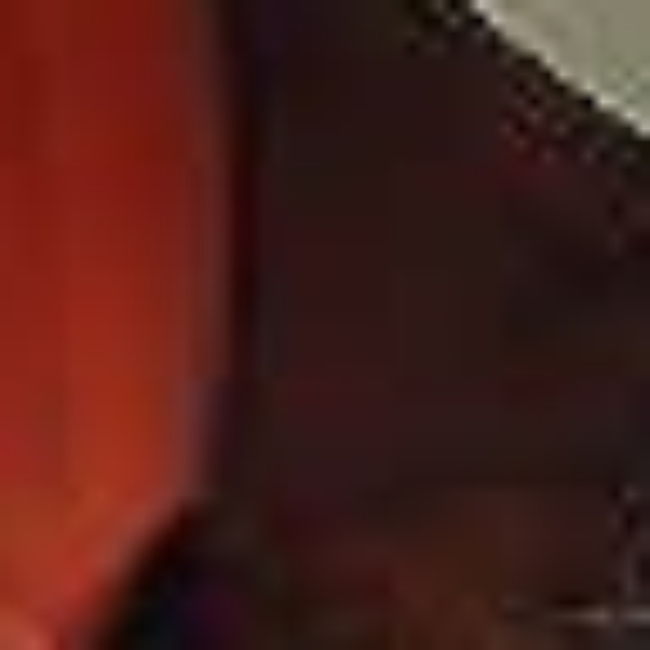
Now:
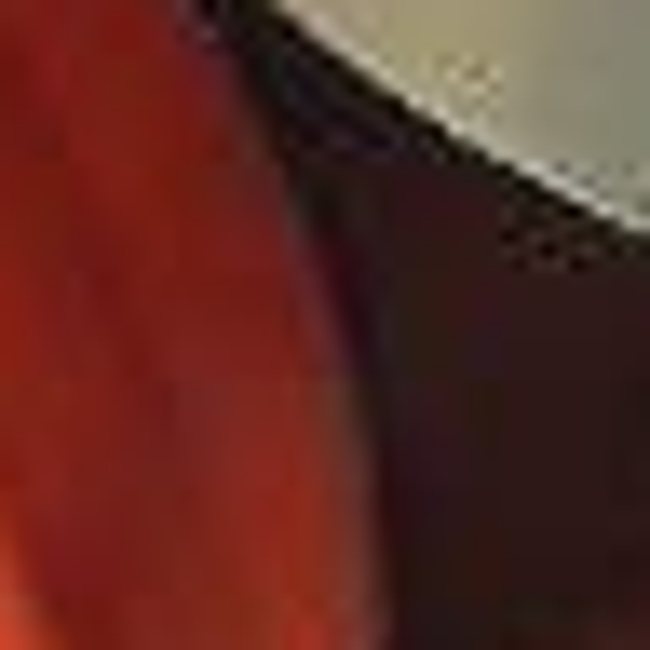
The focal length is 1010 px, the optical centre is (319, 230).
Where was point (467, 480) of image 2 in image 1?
[315, 352]
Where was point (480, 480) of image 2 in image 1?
[328, 355]
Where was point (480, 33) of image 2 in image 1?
out of view
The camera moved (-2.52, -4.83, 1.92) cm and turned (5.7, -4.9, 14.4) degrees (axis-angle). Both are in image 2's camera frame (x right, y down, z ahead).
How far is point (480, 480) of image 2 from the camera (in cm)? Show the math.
Same point in image 1: (328, 355)
Lens distortion: too large to triangulate
Depth by eye ≈ 119.6 cm
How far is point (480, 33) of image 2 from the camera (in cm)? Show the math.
Same point in image 1: out of view, so can't triangulate
Depth by eye ≈ 30.8 cm
